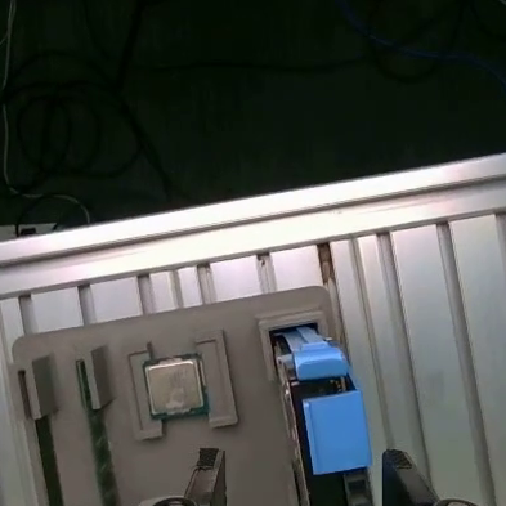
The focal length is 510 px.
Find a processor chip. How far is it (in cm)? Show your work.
Location: (174, 380)
Edges: (171, 358), (179, 415)
Span in pixels = √((179 - 171)² + (415 - 358)²) = 58 px
True span ≈ 3.5 cm
Distance from the camera = focal length · true span / span in pixels = 510 · 3.5 / 58 = 30.8 cm
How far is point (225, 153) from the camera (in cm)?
116.3
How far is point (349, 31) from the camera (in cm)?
116.4
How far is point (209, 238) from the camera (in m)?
0.334
